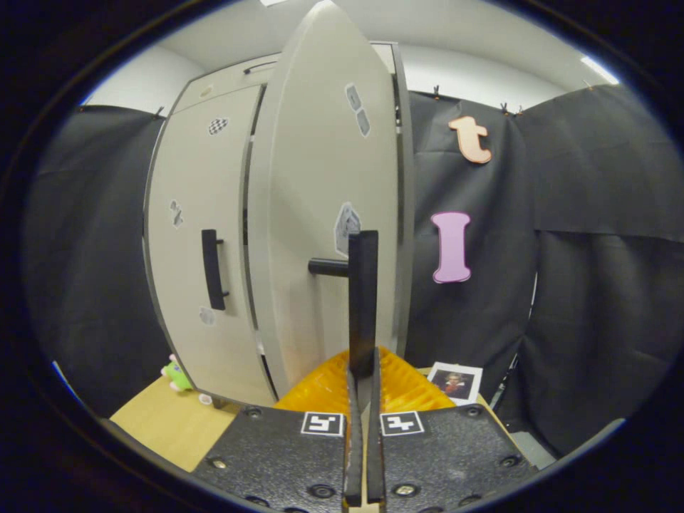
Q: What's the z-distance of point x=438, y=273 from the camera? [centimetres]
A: 84.7
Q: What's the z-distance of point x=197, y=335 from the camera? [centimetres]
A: 38.6
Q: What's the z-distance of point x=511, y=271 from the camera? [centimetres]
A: 79.9
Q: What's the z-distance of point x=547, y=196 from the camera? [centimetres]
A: 63.9
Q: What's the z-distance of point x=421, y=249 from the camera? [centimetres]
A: 86.2
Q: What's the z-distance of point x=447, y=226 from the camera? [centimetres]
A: 82.2
